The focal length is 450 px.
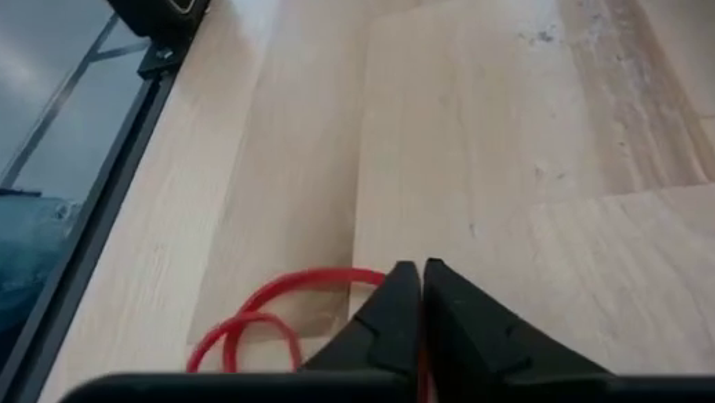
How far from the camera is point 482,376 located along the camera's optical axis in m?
0.06

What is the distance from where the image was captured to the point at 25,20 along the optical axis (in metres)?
1.47

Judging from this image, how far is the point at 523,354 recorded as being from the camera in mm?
62

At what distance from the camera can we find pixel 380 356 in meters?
0.06

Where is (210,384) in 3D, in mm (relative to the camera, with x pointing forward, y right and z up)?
(36, -12, -14)

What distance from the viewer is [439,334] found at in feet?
0.28

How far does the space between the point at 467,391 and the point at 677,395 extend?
4.1 centimetres

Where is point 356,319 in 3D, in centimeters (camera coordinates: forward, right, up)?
(7.5, 0.0, -2.0)

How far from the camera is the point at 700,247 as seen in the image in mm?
111

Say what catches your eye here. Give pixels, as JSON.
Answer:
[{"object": "red rubber band", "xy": [278, 315]}]

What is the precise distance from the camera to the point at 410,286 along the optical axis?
0.293 ft

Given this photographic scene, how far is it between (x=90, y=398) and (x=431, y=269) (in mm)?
75

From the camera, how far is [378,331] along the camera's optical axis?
70mm
